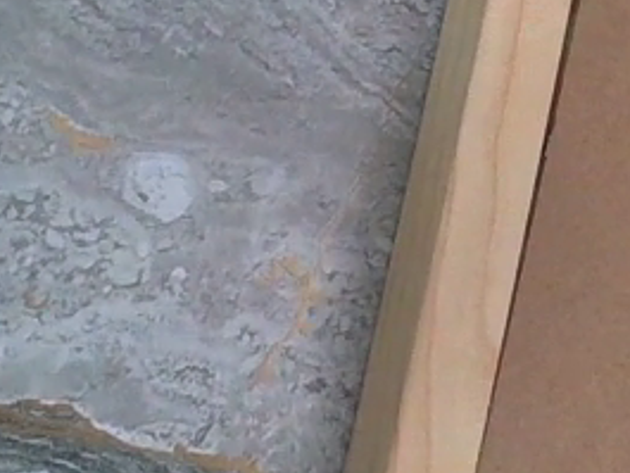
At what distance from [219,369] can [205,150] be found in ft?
0.108

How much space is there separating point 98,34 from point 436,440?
79 mm

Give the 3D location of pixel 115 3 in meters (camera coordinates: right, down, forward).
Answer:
(-0.029, -0.034, 0.137)

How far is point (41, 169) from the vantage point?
0.434 ft

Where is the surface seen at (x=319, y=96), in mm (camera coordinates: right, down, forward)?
(1, -22, 149)

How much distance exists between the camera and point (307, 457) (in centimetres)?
14.7

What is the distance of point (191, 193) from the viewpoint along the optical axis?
0.141m

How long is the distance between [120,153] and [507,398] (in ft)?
0.239

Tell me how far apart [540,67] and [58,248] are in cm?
7.9

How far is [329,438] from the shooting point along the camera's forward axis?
0.148m

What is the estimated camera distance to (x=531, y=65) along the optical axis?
0.485 ft

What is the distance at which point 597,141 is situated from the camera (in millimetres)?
157

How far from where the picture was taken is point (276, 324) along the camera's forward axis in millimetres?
145

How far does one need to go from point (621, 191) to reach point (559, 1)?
35 millimetres

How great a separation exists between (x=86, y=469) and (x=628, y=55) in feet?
0.364

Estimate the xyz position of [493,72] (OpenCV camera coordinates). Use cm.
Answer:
(2.8, -2.6, 14.5)

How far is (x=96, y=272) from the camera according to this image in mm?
135

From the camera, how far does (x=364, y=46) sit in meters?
0.152
